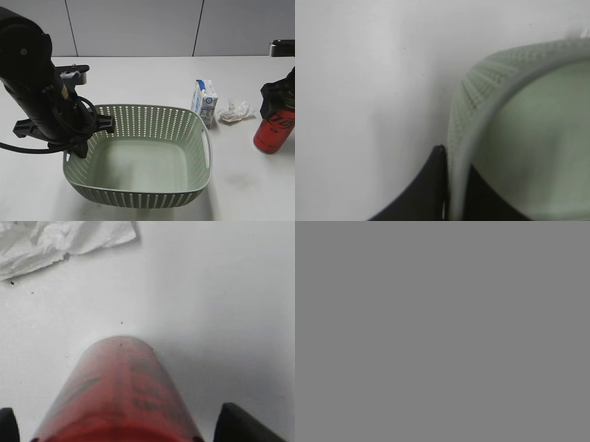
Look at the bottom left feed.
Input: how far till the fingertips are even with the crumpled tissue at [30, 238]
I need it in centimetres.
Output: approximately 9 centimetres
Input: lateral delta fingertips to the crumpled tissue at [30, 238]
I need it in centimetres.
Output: left by 4 centimetres
